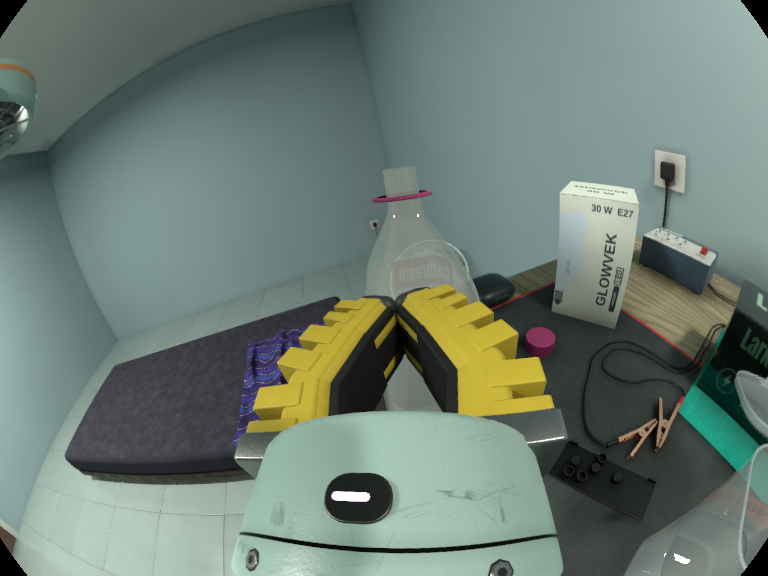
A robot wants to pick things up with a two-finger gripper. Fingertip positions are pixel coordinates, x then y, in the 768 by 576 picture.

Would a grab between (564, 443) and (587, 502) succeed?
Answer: Yes

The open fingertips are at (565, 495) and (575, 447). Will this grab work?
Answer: Yes

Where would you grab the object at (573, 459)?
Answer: [[556, 442], [590, 505]]

